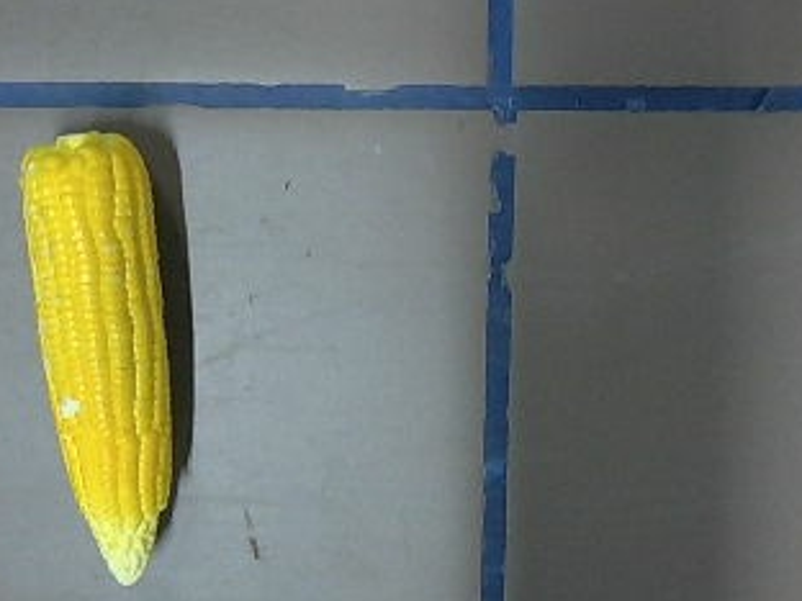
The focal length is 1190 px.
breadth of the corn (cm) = 4.6
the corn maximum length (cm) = 18.4
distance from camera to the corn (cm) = 44.6
